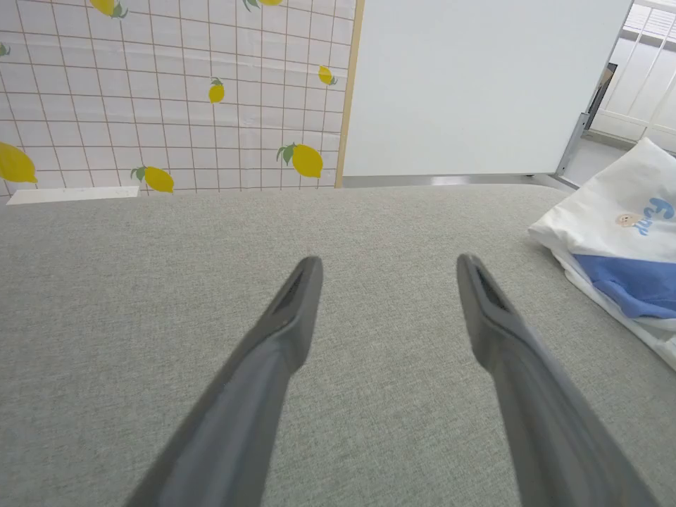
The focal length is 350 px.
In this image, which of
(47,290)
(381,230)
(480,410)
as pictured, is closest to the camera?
(480,410)

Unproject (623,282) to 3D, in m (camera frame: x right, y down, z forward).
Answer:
(0.249, 0.026, 0.272)

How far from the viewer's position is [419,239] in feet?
1.06

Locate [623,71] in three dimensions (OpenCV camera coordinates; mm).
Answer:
(2372, -1523, 2511)

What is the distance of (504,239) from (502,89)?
1.05 metres

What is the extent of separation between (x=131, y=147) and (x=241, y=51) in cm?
30.2

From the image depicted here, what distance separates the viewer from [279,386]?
0.254 ft

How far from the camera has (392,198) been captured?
1.332 ft

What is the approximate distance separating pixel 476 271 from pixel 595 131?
3.61 meters

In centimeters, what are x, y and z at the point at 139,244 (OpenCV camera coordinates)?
(-14.9, -0.7, 27.6)

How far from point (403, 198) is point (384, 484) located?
0.31m

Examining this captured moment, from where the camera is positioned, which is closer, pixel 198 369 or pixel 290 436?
pixel 290 436

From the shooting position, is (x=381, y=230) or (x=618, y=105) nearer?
(x=381, y=230)

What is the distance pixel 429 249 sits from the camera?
1.017 ft

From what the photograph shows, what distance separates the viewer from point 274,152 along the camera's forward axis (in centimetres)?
84.3

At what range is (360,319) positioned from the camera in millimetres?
230

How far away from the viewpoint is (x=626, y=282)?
0.27m

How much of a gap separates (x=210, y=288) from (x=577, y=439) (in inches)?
8.85

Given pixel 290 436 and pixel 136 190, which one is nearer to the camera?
pixel 290 436

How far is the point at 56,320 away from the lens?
20.9 cm

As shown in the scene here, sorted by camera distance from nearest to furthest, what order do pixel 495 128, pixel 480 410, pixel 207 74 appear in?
1. pixel 480 410
2. pixel 207 74
3. pixel 495 128

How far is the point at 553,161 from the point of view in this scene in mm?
1441

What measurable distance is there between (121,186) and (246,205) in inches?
22.90
